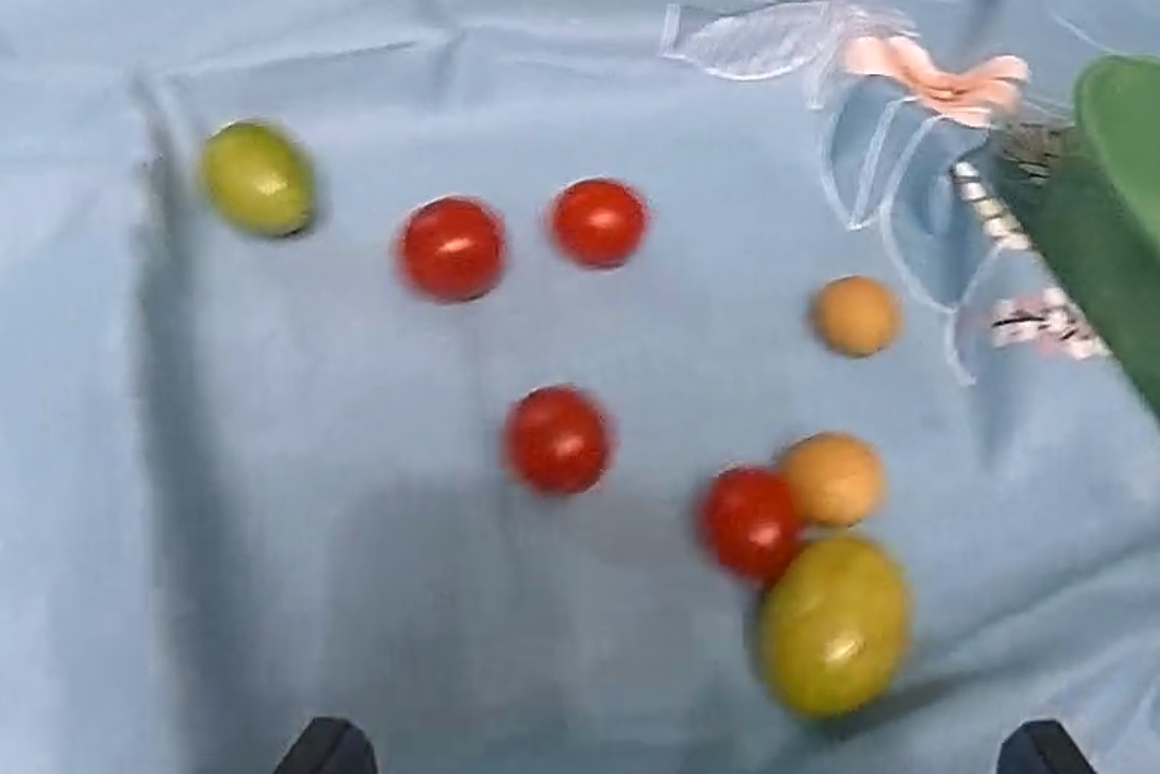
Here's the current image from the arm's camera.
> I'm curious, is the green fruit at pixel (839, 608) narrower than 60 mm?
Yes
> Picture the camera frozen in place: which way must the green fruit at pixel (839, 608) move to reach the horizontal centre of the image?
Left
